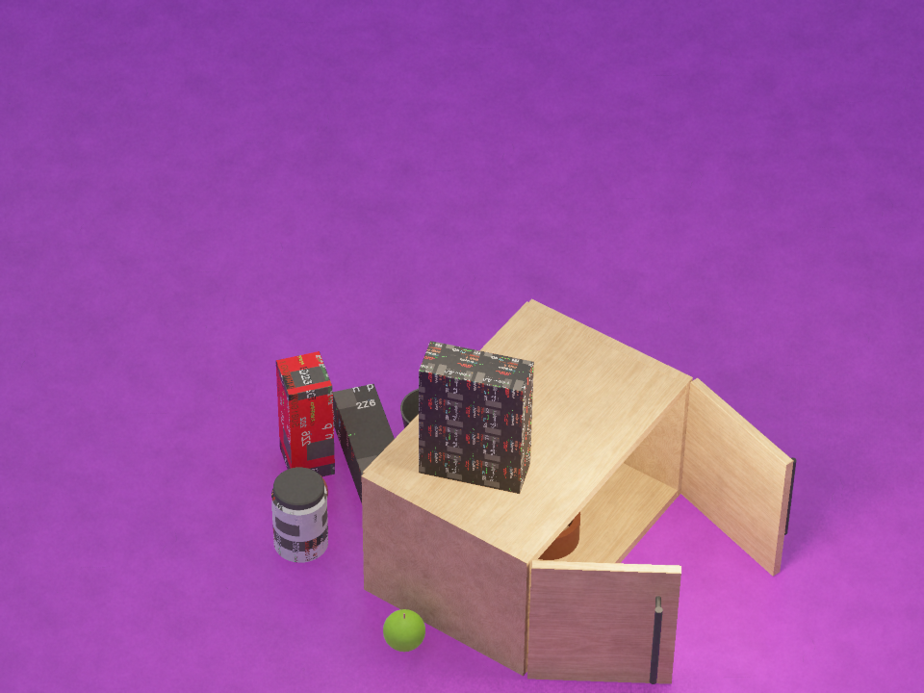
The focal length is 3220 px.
the spot at pixel 492,675 distance from lens ... 15.3 feet
the box at 306,413 observed depth ... 15.8 feet
depth of the spot at pixel 116,77 ... 18.3 feet
range to the jar at 299,515 ... 15.5 feet
the spot at pixel 885,418 depth (from camera) ... 16.5 feet
the spot at pixel 614,280 observed depth ... 17.2 feet
the spot at pixel 341,205 z distance from camera ... 17.5 feet
sensor-to-spot at pixel 344,423 distance ... 16.1 feet
